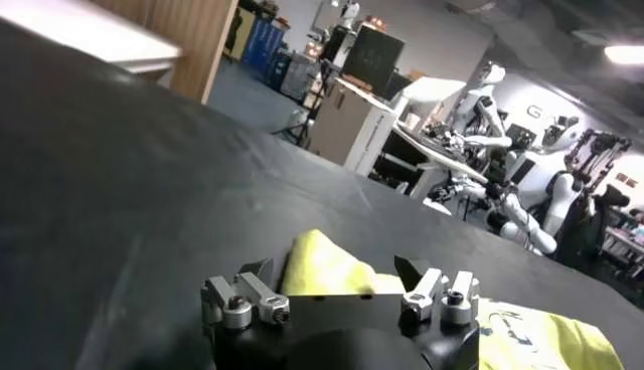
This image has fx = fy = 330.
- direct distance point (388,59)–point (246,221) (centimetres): 208
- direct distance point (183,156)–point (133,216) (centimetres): 11
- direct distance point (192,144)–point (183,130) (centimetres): 3
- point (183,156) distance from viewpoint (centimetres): 31
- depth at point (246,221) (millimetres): 269
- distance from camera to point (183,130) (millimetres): 355
